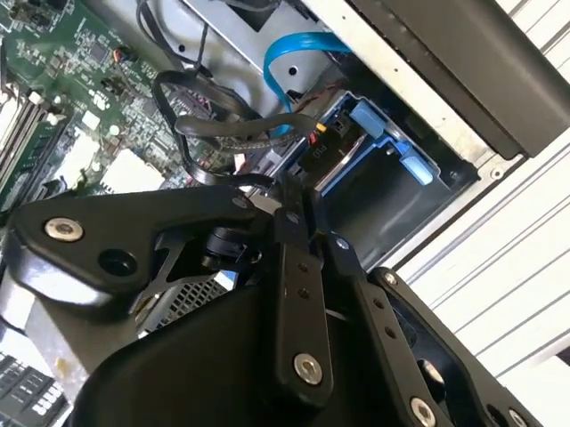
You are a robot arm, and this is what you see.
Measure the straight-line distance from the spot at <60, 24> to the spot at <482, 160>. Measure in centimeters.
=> Roughly 32.9 cm.
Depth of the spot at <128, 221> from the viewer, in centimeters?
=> It's roughly 8.3 cm from the lens.
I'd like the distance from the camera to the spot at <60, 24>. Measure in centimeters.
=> The camera is 28.6 cm from the spot at <60, 24>.
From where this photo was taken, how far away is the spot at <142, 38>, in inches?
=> 11.5 in.
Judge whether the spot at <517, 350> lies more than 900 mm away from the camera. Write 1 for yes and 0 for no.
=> 0
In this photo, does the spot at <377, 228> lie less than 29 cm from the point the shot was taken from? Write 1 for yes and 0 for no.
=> 1
